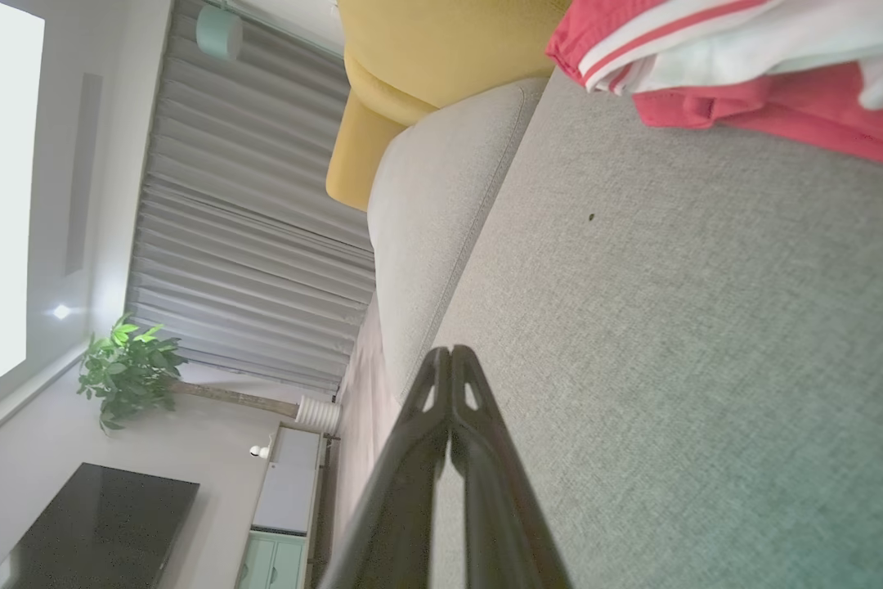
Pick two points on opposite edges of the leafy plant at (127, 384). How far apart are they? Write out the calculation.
Real size: about 72.5 cm
Endpoints: (116, 428), (141, 332)
Size in pixels = sqrt((141 - 116)^2 + (428 - 332)^2) = 99 px
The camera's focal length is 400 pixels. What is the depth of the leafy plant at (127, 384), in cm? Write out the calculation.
Distance from the camera = focal length * real size / size in pixels = 400 * 72.5 / 99 = 292.9 cm
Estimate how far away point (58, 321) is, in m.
3.07
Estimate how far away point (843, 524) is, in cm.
9.4
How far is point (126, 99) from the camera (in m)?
2.83
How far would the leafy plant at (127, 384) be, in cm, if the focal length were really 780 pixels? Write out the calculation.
Distance from the camera = focal length * real size / size in pixels = 780 * 72.5 / 99 = 571.2 cm
